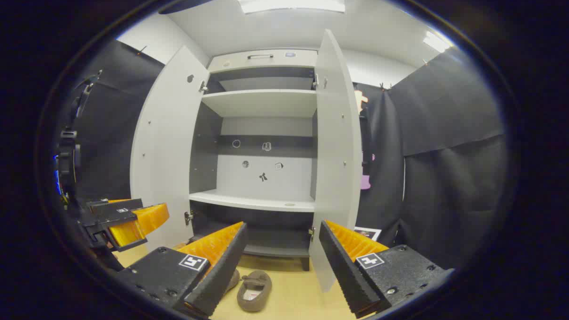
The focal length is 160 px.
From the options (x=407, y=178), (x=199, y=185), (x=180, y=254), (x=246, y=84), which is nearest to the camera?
(x=180, y=254)

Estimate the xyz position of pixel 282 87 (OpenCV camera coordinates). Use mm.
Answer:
(-7, -393, 646)

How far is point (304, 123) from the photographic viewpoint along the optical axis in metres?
0.704

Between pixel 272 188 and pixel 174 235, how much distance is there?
478 mm

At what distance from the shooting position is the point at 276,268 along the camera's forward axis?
409 mm

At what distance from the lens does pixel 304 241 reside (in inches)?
18.72

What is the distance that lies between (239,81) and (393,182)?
1123 mm

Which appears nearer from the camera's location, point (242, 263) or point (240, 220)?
point (242, 263)

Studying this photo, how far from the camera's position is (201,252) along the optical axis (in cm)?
7.8

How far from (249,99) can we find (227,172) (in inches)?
15.86

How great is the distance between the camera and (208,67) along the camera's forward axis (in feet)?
1.580

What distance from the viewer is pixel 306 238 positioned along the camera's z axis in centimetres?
49.9

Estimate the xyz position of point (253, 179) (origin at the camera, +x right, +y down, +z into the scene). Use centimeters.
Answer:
(-14.6, 10.5, 69.1)

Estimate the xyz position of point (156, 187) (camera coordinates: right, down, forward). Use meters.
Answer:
(-0.329, 0.079, 0.280)

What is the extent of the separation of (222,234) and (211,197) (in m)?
0.409

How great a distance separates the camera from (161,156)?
11.95 inches

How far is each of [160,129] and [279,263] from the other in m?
0.633

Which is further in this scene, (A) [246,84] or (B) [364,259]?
(A) [246,84]

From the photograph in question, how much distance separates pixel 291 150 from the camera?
69.7cm

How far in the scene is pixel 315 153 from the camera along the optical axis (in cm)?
59.2

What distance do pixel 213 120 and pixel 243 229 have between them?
63.5 centimetres

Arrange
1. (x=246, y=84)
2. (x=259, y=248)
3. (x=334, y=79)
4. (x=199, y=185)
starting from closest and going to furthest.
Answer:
(x=334, y=79)
(x=259, y=248)
(x=199, y=185)
(x=246, y=84)

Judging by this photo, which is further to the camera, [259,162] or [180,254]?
[259,162]
